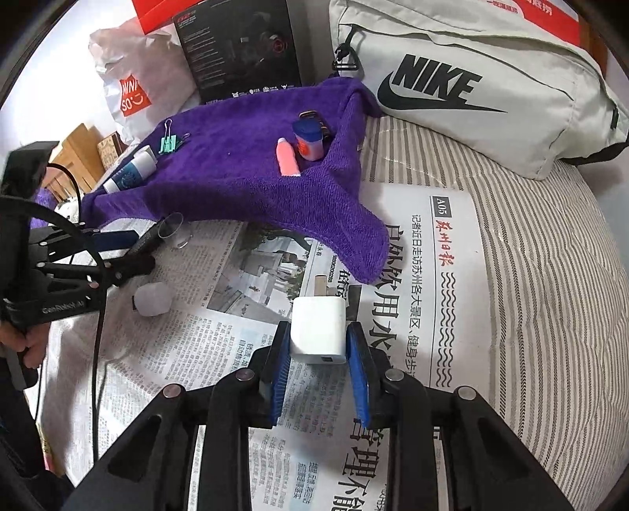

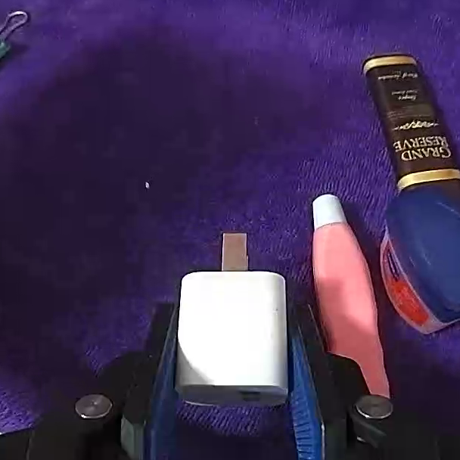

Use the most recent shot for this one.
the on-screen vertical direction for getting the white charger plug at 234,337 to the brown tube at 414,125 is up
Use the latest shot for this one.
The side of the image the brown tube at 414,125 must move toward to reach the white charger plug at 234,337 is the left.
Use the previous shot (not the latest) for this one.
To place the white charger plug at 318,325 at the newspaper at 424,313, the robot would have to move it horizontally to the right in the image.
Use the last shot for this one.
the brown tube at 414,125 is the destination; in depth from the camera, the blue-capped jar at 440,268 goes farther
